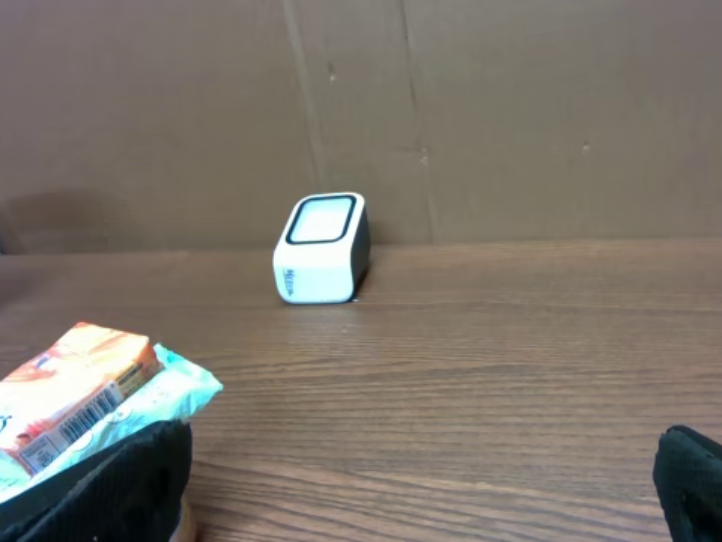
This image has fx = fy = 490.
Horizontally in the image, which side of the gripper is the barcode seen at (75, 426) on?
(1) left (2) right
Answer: (1) left
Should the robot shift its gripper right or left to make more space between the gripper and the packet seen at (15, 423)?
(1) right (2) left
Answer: (1) right
